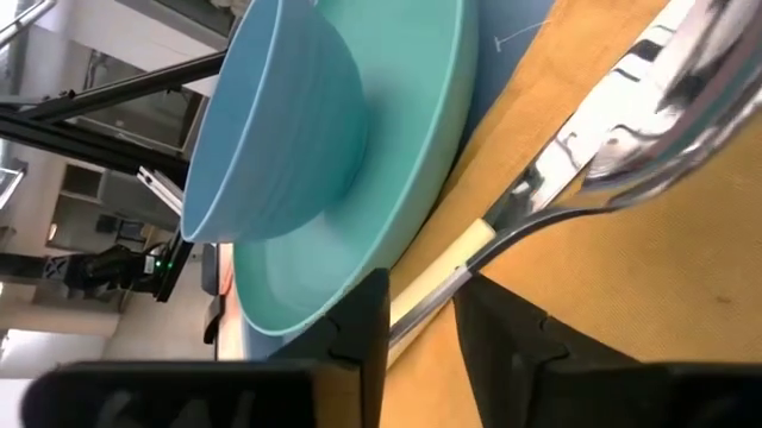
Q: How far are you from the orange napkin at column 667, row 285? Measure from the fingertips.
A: 0.059 m
